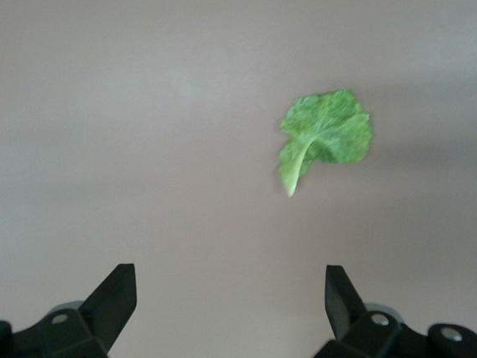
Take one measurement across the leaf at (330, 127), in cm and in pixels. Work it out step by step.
Physical span ≈ 13.8 cm
Edges: (280, 154), (363, 111)
Span in pixels = √((363 − 280)² + (154 − 111)²) = 93 px
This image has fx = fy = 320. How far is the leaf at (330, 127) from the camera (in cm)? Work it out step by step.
Depth = focal length × physical span / span in pixels = 320 × 13.8 / 93 = 47.5 cm
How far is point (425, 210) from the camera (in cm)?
49.6
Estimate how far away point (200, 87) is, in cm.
50.1
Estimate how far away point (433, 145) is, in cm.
47.4
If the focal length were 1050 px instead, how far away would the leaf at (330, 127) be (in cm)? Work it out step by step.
Depth = focal length × physical span / span in pixels = 1050 × 13.8 / 93 = 155.8 cm
